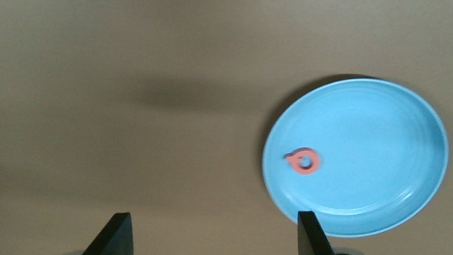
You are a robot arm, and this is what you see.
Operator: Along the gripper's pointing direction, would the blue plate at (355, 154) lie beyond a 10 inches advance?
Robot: no
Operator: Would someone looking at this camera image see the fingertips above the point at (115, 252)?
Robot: yes
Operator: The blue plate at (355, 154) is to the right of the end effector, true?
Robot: yes
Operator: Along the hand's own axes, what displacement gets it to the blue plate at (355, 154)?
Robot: 5.9 inches to the right, 1.1 inches down, 8.4 inches forward
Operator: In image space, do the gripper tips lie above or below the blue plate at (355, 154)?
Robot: below
